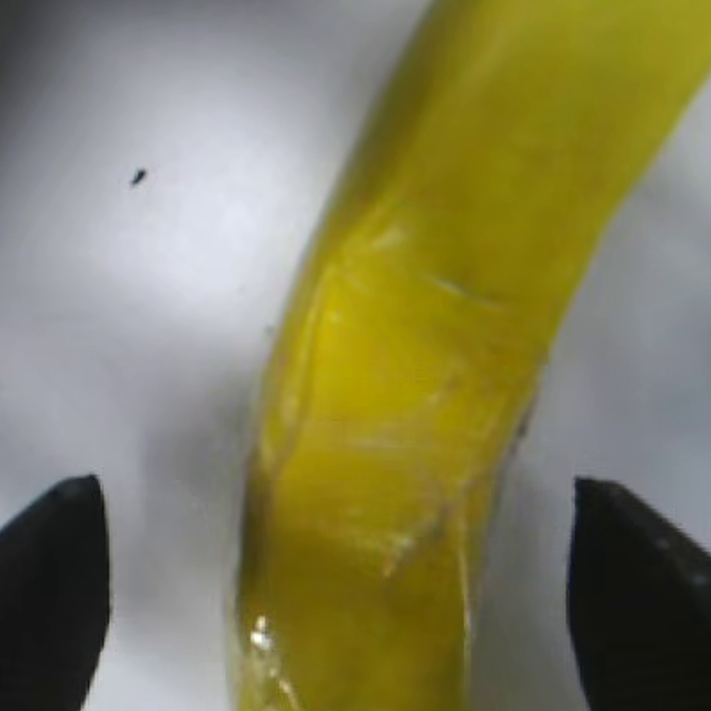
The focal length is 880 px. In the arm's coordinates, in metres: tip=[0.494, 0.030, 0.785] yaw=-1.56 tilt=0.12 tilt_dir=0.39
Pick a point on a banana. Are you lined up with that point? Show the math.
Banana: pixel (579, 22)
Where the gripper would land: (340, 534)
Offset right in the picture: about 0.030 m
Offset up in the picture: about 0.069 m
Picture right, in the arm's axes = (cos(yaw), sin(yaw)) = (cos(-1.56), sin(-1.56)) = (0.011, -1.000)
Picture up, in the arm's axes = (-sin(yaw), cos(yaw)) = (1.000, 0.011)
Move = offset right * picture right + offset up * picture up = 0.030 * (0.011, -1.000) + 0.069 * (1.000, 0.011) = (0.069, -0.029) m
Target = tip + move = (0.494, 0.030) + (0.069, -0.029) = (0.563, 0.001) m
Distance to move = sqrt(0.069^2 + (-0.029)^2) = 0.075 m
Lined up (within 0.02 m)? 0.075 >= 0.02, so no
